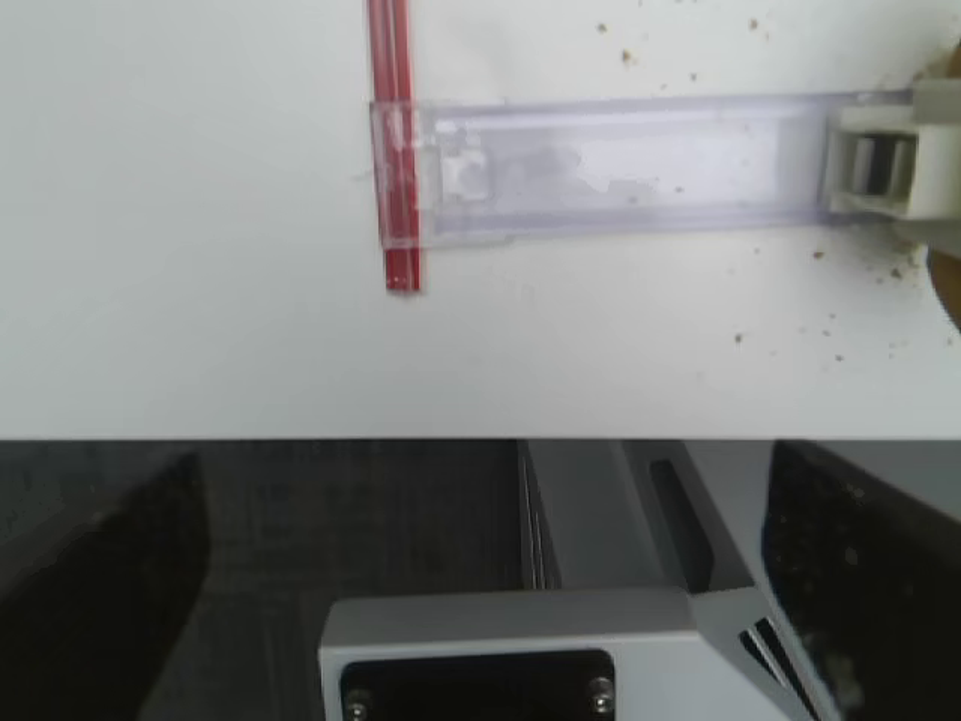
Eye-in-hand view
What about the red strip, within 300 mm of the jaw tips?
yes

